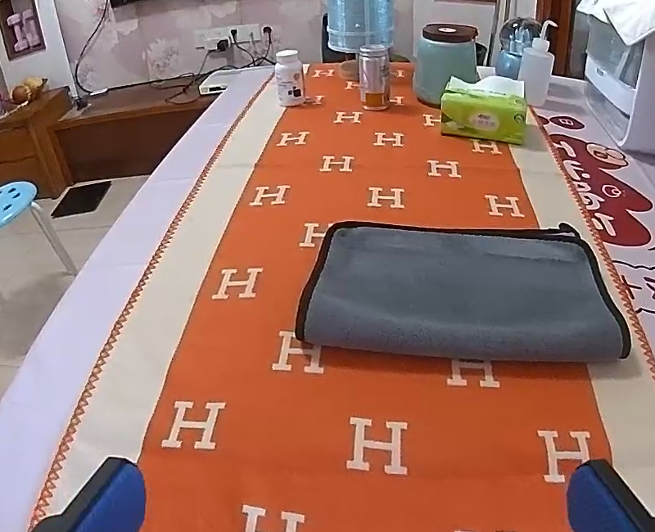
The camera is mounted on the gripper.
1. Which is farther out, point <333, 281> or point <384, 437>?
point <333, 281>
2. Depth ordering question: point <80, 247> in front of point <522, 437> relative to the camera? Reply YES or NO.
NO
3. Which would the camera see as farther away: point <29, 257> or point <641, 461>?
point <29, 257>
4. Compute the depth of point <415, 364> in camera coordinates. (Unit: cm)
41.9 centimeters
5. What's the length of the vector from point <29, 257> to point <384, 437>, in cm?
210.0 centimeters
